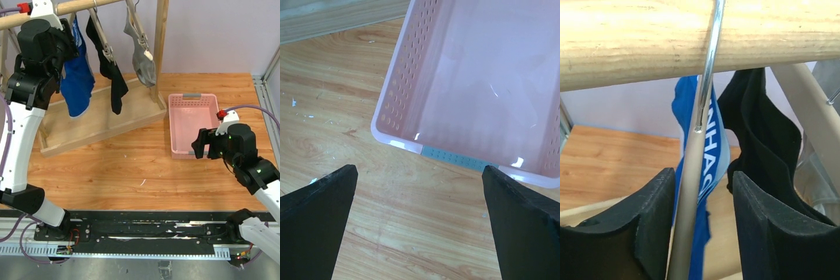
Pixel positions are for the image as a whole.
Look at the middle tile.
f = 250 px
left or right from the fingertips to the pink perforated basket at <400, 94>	Left
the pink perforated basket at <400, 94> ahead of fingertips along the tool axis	0.17 meters
